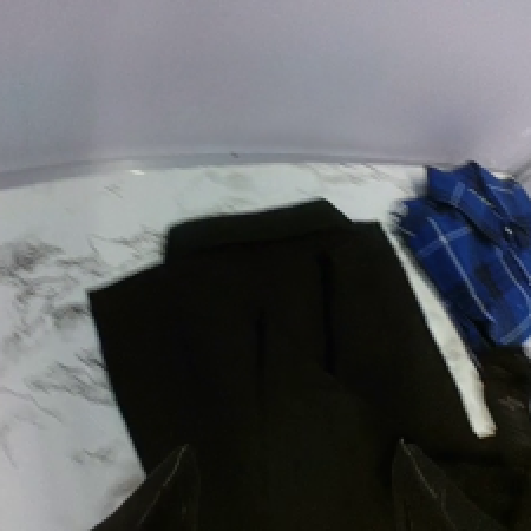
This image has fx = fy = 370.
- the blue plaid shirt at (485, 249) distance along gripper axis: 0.288 m
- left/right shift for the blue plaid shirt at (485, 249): Right: 0.210 m
